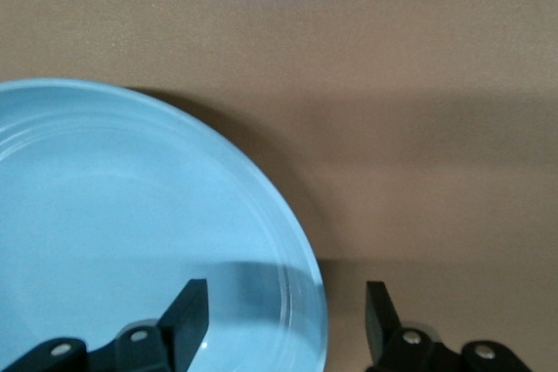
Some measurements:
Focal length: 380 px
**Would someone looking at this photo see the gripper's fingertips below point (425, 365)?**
no

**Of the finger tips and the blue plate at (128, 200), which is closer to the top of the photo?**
the blue plate at (128, 200)

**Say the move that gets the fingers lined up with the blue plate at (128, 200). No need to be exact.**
7 centimetres left, 4 centimetres up

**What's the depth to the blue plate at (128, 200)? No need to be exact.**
16 centimetres

